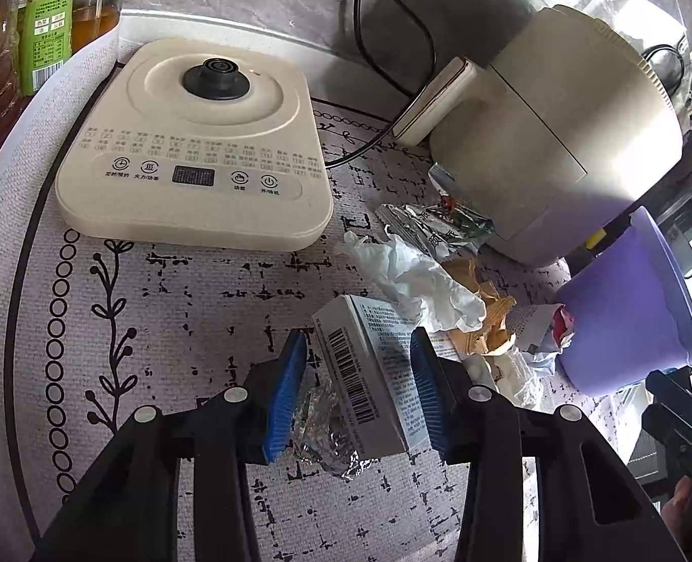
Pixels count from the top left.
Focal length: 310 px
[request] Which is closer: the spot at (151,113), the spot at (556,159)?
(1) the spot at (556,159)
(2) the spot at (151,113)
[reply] (2) the spot at (151,113)
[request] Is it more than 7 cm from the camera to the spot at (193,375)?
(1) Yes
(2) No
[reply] (1) Yes
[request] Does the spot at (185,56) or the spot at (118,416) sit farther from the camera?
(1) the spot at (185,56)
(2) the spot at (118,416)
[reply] (1) the spot at (185,56)
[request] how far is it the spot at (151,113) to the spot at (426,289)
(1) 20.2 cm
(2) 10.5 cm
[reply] (1) 20.2 cm
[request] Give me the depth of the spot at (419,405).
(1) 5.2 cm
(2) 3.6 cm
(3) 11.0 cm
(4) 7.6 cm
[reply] (3) 11.0 cm
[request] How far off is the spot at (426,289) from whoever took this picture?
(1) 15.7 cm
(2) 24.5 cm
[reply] (1) 15.7 cm
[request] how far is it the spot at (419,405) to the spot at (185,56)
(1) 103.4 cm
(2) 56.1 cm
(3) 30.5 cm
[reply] (3) 30.5 cm
